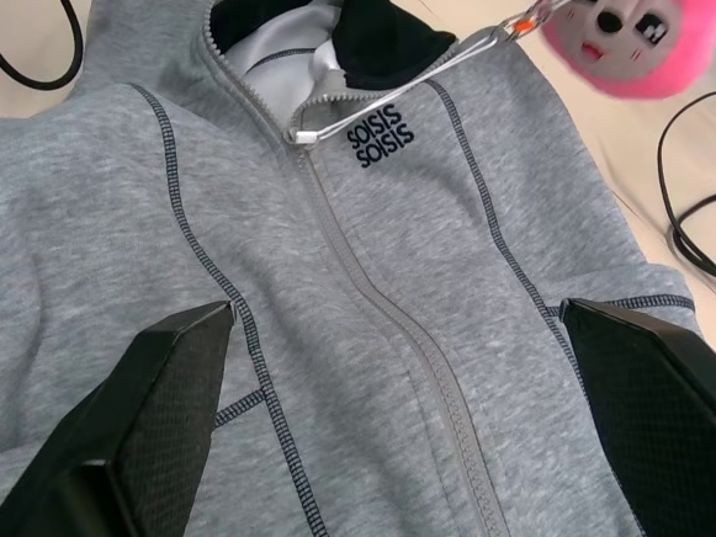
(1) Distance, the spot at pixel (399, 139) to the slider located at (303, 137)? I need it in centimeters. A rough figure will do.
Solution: Just about 6 cm.
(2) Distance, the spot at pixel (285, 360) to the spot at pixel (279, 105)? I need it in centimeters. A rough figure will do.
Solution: Just about 16 cm.
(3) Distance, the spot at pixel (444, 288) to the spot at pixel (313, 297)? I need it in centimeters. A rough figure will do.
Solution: Just about 7 cm.
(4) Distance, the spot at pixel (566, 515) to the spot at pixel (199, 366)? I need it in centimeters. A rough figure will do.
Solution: Just about 16 cm.
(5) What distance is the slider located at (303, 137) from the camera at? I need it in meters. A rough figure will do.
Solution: 0.27 m from the camera.
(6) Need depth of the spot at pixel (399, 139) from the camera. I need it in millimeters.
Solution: 284 mm from the camera.
